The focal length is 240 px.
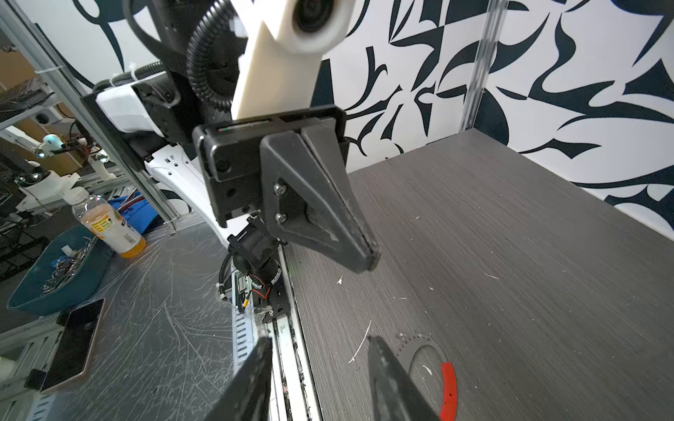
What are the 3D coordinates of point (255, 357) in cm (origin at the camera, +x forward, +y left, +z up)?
(7.9, 2.2, -4.6)

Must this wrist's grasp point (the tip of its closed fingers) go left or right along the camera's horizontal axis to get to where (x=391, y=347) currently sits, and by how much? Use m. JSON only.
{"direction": "right", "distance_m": 0.121}

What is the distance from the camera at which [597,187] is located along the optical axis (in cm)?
55.6

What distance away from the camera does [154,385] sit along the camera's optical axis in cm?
41.7

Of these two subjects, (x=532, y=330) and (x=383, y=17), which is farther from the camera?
(x=383, y=17)

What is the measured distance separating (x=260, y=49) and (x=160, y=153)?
15.03 inches

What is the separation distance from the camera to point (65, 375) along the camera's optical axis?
0.449m

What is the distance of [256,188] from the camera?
154 mm

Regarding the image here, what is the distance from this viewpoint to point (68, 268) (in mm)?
611

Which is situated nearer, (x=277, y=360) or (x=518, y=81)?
(x=277, y=360)

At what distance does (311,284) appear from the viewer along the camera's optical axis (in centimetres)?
50.7

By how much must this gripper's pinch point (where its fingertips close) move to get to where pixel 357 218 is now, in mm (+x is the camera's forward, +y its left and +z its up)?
(25, -19, 48)

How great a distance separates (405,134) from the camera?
32.00 inches

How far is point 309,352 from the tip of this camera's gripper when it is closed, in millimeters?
370

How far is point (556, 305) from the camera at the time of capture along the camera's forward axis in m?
0.403

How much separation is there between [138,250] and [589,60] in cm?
115.7

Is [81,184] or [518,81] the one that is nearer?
[518,81]

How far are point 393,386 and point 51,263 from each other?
93.2cm

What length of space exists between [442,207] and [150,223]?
2.685 ft

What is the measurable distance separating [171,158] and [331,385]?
44.4 centimetres

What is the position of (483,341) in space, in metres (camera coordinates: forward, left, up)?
(0.385, -0.265, -0.197)

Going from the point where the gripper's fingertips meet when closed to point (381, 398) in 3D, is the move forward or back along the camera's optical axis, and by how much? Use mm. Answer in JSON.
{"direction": "back", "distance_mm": 17}

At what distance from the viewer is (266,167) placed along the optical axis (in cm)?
13.4

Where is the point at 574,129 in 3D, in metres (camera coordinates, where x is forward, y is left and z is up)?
(0.567, -0.608, 0.187)

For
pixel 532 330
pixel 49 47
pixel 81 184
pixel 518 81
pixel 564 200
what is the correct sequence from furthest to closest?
pixel 81 184
pixel 518 81
pixel 564 200
pixel 49 47
pixel 532 330

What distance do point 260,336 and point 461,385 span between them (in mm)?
339

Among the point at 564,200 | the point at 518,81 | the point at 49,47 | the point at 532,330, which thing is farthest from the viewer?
the point at 518,81
